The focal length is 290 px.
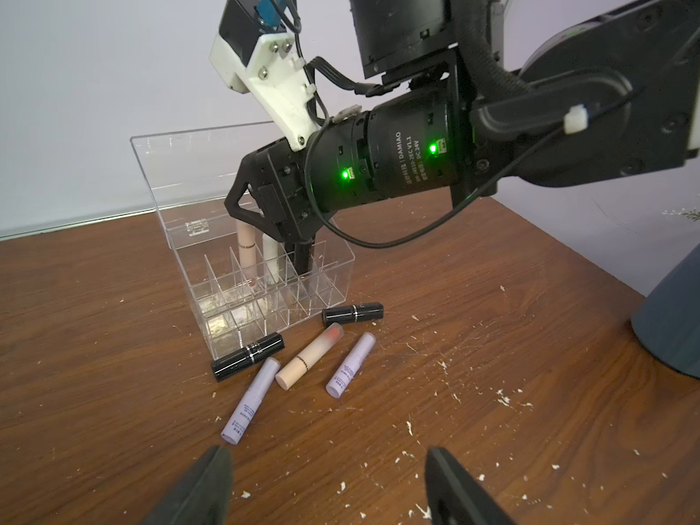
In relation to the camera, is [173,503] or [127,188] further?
[127,188]

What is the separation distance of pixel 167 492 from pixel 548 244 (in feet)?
2.207

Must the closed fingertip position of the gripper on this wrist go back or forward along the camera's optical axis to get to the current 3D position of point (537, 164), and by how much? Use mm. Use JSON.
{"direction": "forward", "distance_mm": 56}

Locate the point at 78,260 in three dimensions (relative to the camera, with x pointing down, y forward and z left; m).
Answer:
(-0.002, 0.365, 0.364)

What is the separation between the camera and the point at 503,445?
0.971 ft

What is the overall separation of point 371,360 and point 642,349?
0.385m

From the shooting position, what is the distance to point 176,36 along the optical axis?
0.391m

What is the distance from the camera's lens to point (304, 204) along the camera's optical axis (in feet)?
0.745

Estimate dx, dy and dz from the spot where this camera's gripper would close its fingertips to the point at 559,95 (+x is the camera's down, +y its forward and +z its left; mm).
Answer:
(-120, 42, -93)

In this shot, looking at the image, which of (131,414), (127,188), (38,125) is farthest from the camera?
(127,188)

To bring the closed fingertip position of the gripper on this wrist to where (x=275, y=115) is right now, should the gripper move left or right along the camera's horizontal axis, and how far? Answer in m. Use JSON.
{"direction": "left", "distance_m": 0.046}

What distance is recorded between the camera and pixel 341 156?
203mm

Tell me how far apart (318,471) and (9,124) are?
1.723 feet

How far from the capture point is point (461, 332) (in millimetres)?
394

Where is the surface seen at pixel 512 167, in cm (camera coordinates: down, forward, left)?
(-4.2, 15.2, -7.7)

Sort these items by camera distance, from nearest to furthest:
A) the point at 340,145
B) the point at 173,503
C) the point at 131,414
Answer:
the point at 173,503, the point at 340,145, the point at 131,414

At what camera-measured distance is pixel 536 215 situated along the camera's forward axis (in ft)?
2.165

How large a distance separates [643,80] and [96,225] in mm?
571

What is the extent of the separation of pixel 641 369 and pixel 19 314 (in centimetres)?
75.7

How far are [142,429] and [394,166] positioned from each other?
0.964 ft

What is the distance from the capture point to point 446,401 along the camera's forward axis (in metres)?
0.318

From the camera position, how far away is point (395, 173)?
0.190m

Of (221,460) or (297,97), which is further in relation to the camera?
(297,97)

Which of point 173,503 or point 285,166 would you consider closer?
point 173,503

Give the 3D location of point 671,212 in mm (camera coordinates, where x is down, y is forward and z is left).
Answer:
(-70, 505, -489)

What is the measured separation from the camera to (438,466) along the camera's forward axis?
8.1 cm

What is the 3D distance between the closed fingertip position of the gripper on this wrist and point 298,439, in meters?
0.199
